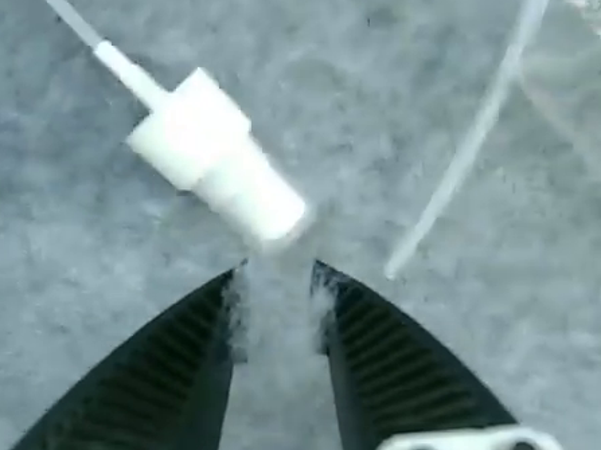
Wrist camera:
| the point at (190, 30) z distance from camera | 13.2 centimeters |
| the point at (426, 65) z-depth | 13.4 centimeters |
| Distance (the point at (190, 30), the point at (137, 129)) | 2.6 centimeters |
| the point at (508, 253) depth estimate | 15.3 centimeters |
